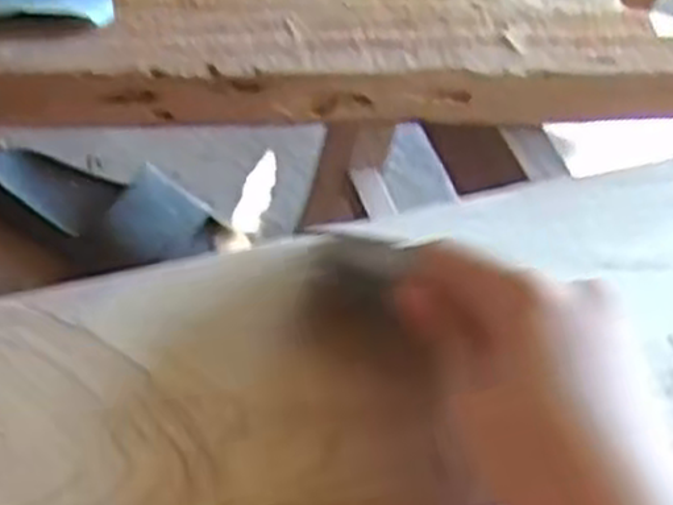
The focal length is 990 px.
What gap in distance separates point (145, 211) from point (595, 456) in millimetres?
642

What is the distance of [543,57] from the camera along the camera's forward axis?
48.3cm

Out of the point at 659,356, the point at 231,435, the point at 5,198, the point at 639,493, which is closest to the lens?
the point at 639,493

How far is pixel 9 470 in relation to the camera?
313mm

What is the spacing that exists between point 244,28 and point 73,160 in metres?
0.610

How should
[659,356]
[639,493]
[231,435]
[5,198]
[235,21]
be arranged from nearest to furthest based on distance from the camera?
1. [639,493]
2. [231,435]
3. [659,356]
4. [235,21]
5. [5,198]

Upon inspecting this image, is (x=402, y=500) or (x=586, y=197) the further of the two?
(x=586, y=197)

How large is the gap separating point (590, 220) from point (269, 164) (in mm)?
653

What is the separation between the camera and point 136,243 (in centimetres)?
88.2

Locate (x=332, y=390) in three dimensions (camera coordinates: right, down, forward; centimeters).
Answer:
(-0.2, 4.9, 35.4)

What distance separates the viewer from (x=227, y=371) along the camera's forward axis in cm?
35.5

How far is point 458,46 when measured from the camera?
47.9 centimetres

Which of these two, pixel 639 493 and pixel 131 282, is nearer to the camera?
pixel 639 493

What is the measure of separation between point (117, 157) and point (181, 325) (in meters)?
0.710

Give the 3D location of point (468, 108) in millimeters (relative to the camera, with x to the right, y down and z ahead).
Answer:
(60, -67, 483)

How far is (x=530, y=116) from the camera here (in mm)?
491

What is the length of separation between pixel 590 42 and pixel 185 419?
0.280 meters

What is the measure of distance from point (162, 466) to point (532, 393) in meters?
0.121

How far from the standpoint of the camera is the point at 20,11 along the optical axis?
1.370 ft

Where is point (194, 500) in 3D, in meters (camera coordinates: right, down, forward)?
(-0.047, 0.082, 0.322)

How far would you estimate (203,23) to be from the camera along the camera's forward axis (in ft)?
1.485

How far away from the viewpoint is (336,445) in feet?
1.120

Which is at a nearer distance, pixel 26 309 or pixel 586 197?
pixel 26 309
